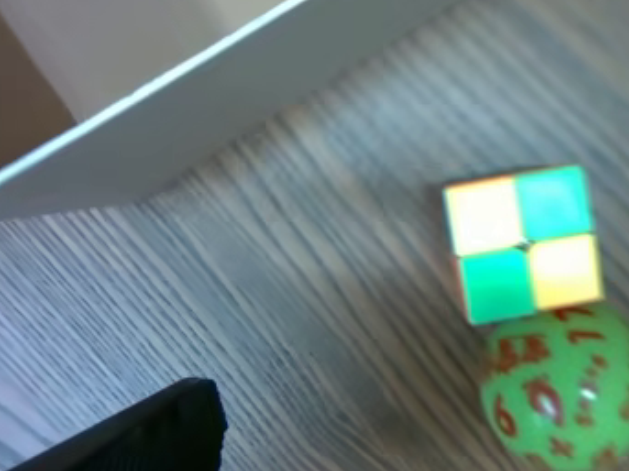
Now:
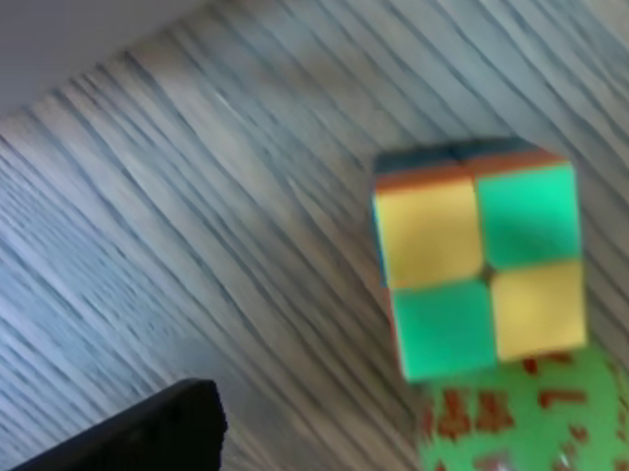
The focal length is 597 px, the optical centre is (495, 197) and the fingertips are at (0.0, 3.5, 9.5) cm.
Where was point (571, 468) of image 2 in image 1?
[594, 387]
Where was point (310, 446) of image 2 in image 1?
[397, 415]
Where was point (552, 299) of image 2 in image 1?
[575, 262]
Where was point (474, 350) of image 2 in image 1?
[518, 301]
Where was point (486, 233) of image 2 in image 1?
[524, 215]
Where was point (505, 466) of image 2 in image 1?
[545, 387]
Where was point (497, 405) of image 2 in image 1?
[537, 343]
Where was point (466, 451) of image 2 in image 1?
[516, 379]
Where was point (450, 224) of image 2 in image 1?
[498, 207]
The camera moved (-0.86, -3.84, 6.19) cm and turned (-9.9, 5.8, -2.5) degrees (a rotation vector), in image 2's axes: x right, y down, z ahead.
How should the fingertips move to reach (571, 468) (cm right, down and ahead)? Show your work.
Same point in image 1: (594, 387)
Lens distortion: small
With the camera's turn undone = (594, 387) rotated by (9.9, -5.8, 2.5) degrees = (524, 279)
Shift in y = 279 - 468 = -189 px
Pixels from centre = 279 - 197 = 82 px
Depth = (focal length · move down - pixels from centre · move ahead) / shift = (597 · (-3.84) - 82 · 6.19) / (-189) = (-2292.48 - 507.58) / (-189) = -2800.06 / (-189) = 14.8 cm
Right of the camera = (x - centre x) · depth / focal length = (571 - 495) · 14.8 / 597 = 1.9 cm
Down from the camera = (y - centre y) · depth / focal length = (468 - 197) · 14.8 / 597 = 6.7 cm
From the fingertips = (right, down, depth) - fingertips = (1.9, 6.7, 14.8) - (0.0, 3.5, 9.5) = (1.9, 3.2, 5.3) cm
Between the fingers? no
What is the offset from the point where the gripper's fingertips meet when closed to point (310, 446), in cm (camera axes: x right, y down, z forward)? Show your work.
Same point in image 1: (397, 415)
Lens distortion: small
With the camera's turn undone = (397, 415) rotated by (9.9, -5.8, 2.5) degrees = (333, 302)
Shift in y = 302 - 446 = -144 px
Pixels from centre = 302 - 197 = 105 px
Depth = (focal length · move down - pixels from centre · move ahead) / shift = (597 · (-3.84) - 105 · 6.19) / (-144) = (-2292.48 - 649.95) / (-144) = -2942.43 / (-144) = 20.4 cm
Right of the camera = (x - centre x) · depth / focal length = (310 - 495) · 20.4 / 597 = -6.3 cm
Down from the camera = (y - centre y) · depth / focal length = (446 - 197) · 20.4 / 597 = 8.5 cm
From the fingertips = (right, down, depth) - fingertips = (-6.3, 8.5, 20.4) - (0.0, 3.5, 9.5) = (-6.3, 5.0, 10.9) cm
Between the fingers? no
